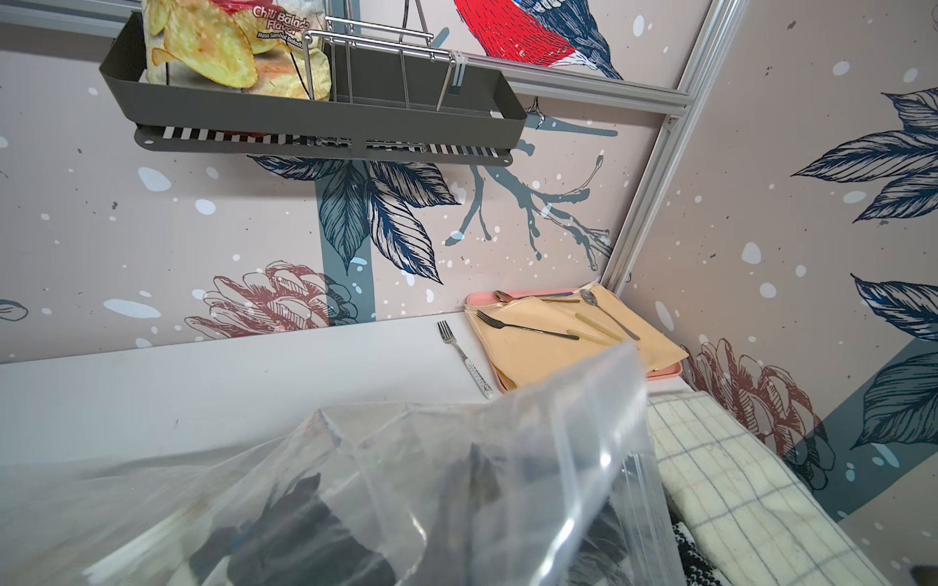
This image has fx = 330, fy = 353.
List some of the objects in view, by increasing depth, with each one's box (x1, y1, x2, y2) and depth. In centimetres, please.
- chip bag: [143, 0, 331, 100], 30.3 cm
- checkered white cloth: [649, 392, 889, 586], 39.5 cm
- gray metal rack: [100, 13, 527, 166], 42.0 cm
- gray metal rack: [0, 0, 749, 295], 59.9 cm
- yellow cloth napkin: [465, 284, 687, 387], 60.1 cm
- pink tray: [466, 288, 682, 385], 72.9 cm

